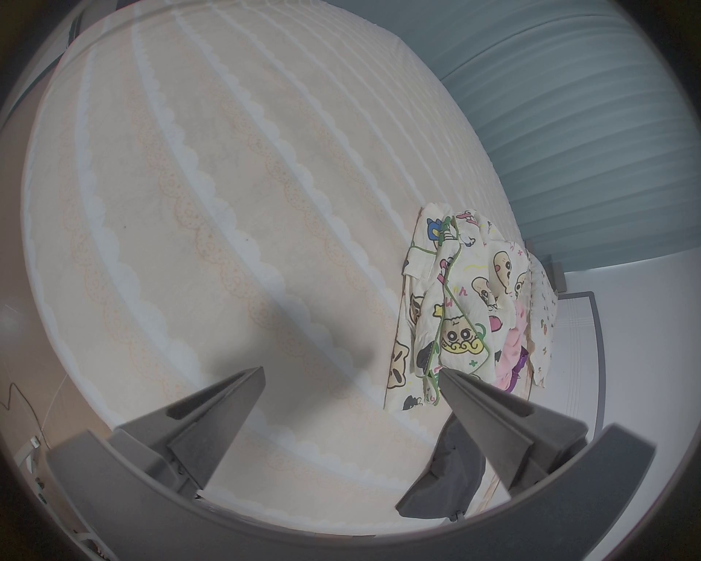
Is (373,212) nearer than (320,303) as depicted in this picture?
No

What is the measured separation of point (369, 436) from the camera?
15.1cm

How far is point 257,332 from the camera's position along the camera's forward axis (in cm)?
11.5

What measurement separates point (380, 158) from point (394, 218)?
0.082 m

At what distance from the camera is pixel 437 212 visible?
0.223 metres

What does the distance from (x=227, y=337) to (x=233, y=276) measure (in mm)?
39

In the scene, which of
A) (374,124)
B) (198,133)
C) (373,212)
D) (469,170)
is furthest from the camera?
(469,170)

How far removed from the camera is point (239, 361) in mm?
106

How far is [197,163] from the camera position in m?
0.100

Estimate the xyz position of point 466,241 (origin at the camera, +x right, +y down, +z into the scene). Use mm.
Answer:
(142, -47, 206)

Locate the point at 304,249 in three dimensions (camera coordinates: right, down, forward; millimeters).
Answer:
(-34, -23, 142)

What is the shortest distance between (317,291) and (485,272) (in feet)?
0.629

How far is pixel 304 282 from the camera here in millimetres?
139

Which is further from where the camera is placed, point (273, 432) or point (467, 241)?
point (467, 241)

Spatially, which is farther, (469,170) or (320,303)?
(469,170)

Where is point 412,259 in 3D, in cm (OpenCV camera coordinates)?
(6.8, -2.3, 19.8)

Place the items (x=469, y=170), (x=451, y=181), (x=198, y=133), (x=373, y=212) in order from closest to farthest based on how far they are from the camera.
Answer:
(x=198, y=133), (x=373, y=212), (x=451, y=181), (x=469, y=170)

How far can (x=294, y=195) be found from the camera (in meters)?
0.142

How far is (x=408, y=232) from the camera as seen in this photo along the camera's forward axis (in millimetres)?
215

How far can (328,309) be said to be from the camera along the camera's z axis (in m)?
0.147

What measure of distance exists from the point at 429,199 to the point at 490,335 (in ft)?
0.676

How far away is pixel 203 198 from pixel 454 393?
18.4cm

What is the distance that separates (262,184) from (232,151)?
1.54 inches
